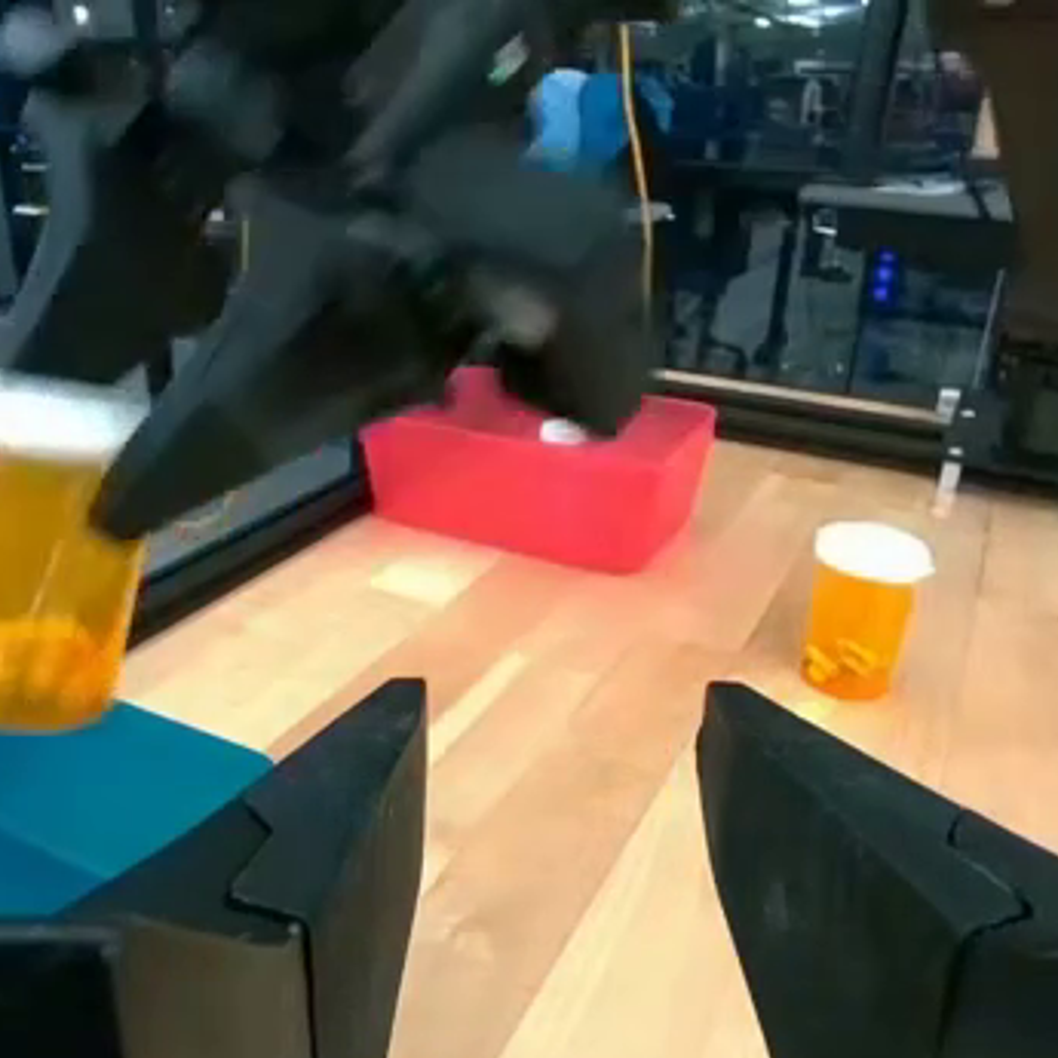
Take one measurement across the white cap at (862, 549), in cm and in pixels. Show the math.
Actual size ~ 4.6 cm
Edges: (816, 540), (930, 563)
Size in pixels = sqrt((930 - 816)**2 + (563 - 540)**2) = 116 px
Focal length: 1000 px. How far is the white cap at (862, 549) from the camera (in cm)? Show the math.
Distance from the camera = focal length * actual size / size in pixels = 1000 * 4.6 / 116 = 39.7 cm
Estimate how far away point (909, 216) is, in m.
1.132
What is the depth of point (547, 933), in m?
0.304
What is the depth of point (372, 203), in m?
0.199
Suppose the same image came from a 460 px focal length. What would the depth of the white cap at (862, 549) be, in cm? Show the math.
Distance from the camera = focal length * actual size / size in pixels = 460 * 4.6 / 116 = 18.2 cm
